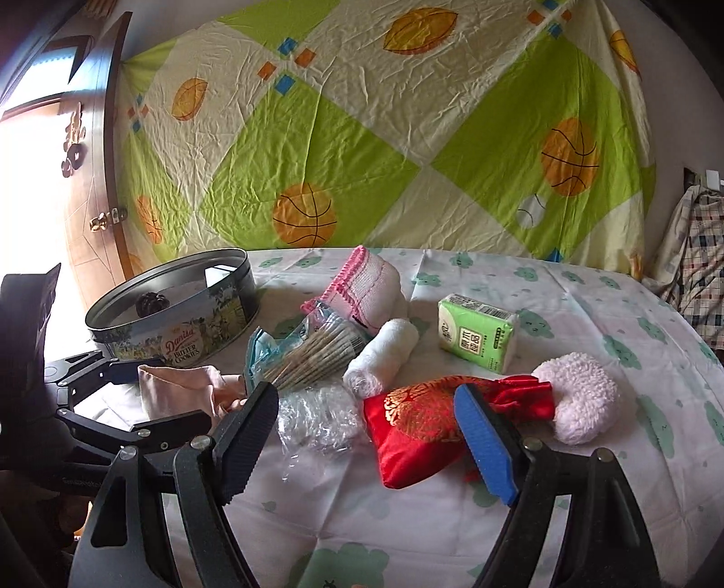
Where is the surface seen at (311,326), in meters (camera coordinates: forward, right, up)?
(0.230, -0.045, -0.013)

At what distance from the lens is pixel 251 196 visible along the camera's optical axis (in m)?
0.545

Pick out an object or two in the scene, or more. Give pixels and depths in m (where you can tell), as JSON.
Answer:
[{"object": "white rolled towel", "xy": [380, 358], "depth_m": 0.196}, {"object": "wooden door", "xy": [86, 190]}, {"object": "pink-edged folded cloth", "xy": [371, 285], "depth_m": 0.264}, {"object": "fluffy pink puff", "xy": [584, 398], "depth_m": 0.131}, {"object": "crumpled clear plastic bag", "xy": [317, 416]}, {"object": "green tissue pack", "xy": [478, 337], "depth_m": 0.209}]

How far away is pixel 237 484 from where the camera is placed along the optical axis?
0.067 metres

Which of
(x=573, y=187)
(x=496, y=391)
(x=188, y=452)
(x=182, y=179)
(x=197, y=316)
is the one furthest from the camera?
(x=182, y=179)

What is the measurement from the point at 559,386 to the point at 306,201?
53.0 centimetres

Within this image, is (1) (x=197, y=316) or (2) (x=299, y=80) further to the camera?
(2) (x=299, y=80)

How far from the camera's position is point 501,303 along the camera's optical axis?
322 mm

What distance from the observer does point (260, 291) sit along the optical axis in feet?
1.346

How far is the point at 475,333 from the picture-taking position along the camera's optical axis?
8.28 inches

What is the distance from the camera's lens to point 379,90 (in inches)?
15.08

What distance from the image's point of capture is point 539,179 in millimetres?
402

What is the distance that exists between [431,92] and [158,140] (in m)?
0.724

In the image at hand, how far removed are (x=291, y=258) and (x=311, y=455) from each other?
0.466 meters

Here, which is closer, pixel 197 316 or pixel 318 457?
pixel 318 457

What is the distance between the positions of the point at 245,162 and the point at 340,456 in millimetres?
596

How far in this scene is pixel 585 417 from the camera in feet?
0.399

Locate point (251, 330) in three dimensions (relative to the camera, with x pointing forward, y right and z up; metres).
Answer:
(0.304, -0.132, -0.022)
